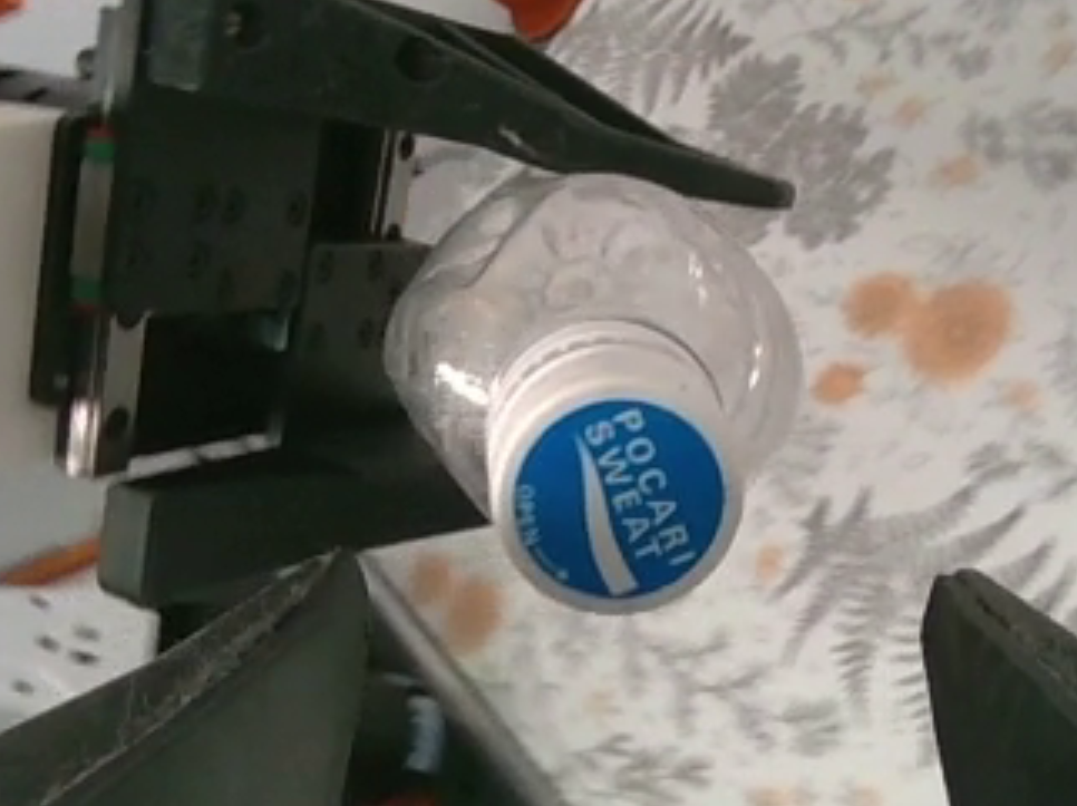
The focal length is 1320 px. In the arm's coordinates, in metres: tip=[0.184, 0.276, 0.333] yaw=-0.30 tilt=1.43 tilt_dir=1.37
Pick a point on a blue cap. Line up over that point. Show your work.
Blue cap: at (617, 503)
Going straight down, the gripper lands at: (652, 595)
Offset right in the image ≈ 0.000 m
Offset up in the image ≈ 0.009 m
Image right, in the arm's axes = (cos(yaw), sin(yaw)) = (cos(-0.30), sin(-0.30)) = (0.955, -0.296)
Image up, in the arm's axes = (-sin(yaw), cos(yaw)) = (0.296, 0.955)
Move = offset right · image right + offset up · image up = 0.000 · (0.955, -0.296) + 0.009 · (0.296, 0.955) = (0.003, 0.009) m
Goal = tip + move = (0.184, 0.276) + (0.003, 0.009) = (0.187, 0.285) m
Length of the move = √(0.003² + 0.009²) = 0.009 m
Already lined up (within 0.02 m)? 0.009 < 0.02, so yes
